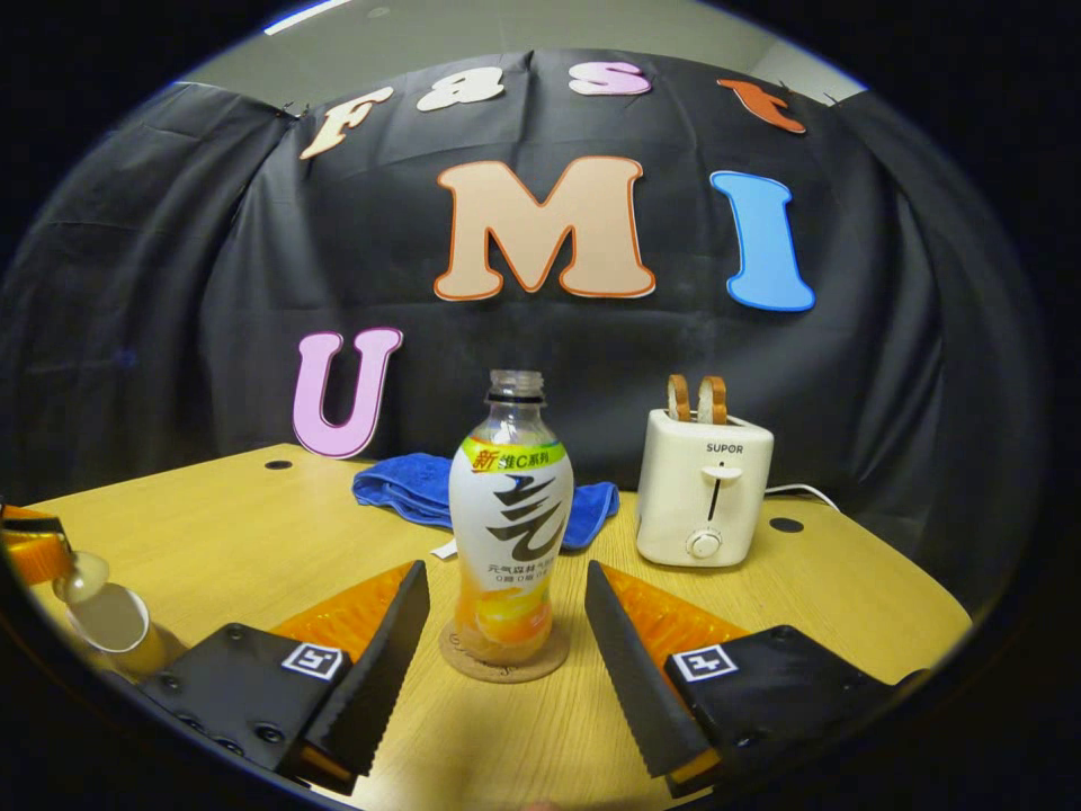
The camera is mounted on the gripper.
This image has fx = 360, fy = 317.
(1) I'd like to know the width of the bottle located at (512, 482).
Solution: Approx. 55 mm.
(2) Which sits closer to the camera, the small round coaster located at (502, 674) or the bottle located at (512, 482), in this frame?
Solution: The bottle.
